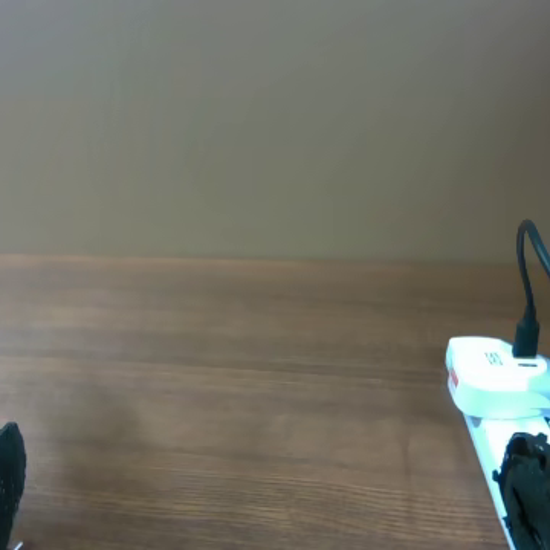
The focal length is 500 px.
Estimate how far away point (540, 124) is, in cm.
55.7
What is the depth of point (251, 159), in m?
0.599
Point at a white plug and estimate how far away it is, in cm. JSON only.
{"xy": [504, 387], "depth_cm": 32.7}
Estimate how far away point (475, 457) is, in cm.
33.6
